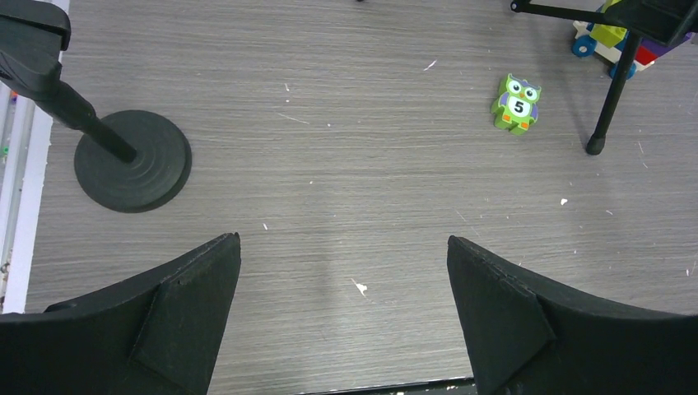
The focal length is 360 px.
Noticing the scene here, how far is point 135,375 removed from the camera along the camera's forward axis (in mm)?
76

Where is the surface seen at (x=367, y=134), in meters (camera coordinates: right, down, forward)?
(0.022, -0.077, 0.421)

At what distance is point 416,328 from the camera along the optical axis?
1.250ft

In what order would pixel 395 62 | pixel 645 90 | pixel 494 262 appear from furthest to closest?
pixel 645 90 > pixel 395 62 > pixel 494 262

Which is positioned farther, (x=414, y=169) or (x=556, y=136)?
(x=556, y=136)

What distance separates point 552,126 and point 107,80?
542 millimetres

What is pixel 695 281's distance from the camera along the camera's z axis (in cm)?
44.7

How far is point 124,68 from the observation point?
15.48 inches

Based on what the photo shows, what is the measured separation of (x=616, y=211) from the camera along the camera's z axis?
1.483 feet

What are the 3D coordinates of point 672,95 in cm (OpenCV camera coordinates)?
(47.0, -15.1, 51.0)

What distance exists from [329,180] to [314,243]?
0.07 m

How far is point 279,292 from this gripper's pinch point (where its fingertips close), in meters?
0.24

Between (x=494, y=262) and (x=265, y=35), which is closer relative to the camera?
(x=494, y=262)

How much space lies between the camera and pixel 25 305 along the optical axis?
0.33 meters

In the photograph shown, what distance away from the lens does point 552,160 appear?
45.4 centimetres

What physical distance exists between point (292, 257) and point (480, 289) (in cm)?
28.6

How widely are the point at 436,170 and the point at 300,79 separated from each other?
19.6 centimetres

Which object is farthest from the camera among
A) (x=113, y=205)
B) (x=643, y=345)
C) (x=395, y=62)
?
(x=395, y=62)

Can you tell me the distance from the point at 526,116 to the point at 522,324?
1.373ft

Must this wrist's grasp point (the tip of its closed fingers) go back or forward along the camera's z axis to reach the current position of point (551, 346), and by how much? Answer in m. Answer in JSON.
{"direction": "back", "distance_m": 0.076}

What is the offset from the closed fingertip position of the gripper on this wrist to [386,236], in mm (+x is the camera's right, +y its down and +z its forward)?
(44, 23, 248)

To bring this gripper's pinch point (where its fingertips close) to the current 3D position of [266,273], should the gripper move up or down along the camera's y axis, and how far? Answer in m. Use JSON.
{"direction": "down", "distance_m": 0.059}

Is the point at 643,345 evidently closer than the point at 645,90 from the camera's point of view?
Yes

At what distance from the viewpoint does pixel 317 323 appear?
1.202 feet

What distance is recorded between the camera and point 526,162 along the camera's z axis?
44.7 centimetres

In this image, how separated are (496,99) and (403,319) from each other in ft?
0.99

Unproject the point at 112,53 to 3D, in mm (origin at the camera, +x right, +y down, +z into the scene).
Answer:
(-265, -165, 395)
